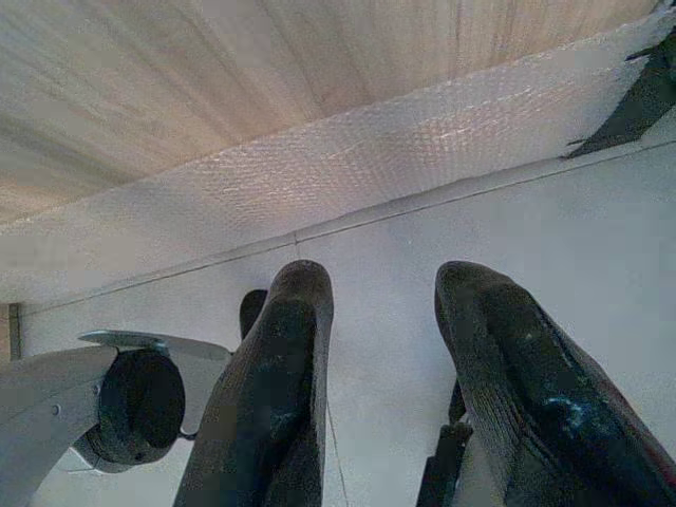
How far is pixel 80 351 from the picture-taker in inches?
11.72

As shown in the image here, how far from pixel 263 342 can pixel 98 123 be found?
1.121 ft

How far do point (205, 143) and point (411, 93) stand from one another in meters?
0.191

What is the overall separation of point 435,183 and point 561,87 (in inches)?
7.96

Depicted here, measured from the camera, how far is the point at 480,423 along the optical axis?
0.077 meters

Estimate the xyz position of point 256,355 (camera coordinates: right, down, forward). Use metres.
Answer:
(-0.012, 0.016, 0.065)

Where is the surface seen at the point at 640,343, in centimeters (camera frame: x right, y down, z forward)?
(40.6, 12.4, 55.2)

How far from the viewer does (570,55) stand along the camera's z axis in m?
0.359

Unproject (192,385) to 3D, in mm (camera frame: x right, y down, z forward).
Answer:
(-122, 117, 367)

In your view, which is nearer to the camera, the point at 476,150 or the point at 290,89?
the point at 290,89

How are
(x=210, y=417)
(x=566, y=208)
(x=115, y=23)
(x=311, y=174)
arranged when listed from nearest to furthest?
(x=210, y=417) < (x=115, y=23) < (x=311, y=174) < (x=566, y=208)

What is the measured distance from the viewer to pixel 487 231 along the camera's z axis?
1.992 feet

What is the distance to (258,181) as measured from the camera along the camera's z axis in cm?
46.6

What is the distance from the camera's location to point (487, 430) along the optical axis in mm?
74

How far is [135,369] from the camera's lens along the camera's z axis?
308mm

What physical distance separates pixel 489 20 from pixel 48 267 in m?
0.641

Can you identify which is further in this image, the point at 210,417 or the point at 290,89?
the point at 290,89

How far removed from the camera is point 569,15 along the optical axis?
31.6 centimetres

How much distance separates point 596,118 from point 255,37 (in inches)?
15.93

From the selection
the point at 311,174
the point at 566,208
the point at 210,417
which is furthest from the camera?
the point at 566,208

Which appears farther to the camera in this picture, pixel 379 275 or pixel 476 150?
pixel 379 275

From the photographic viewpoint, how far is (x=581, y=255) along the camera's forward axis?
578mm

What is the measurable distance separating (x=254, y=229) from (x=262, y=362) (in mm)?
570
